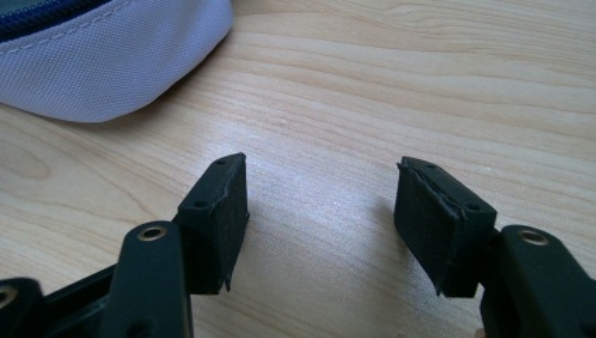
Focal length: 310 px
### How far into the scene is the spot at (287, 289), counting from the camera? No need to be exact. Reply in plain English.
About 10 cm from the camera.

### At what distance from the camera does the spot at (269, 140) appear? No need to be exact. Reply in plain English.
Close to 12 cm.

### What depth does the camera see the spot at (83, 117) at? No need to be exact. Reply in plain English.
Looks like 11 cm.

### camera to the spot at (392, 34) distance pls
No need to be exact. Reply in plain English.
The spot at (392, 34) sits about 16 cm away.

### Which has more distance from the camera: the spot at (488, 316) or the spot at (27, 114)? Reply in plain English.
The spot at (27, 114) is farther.

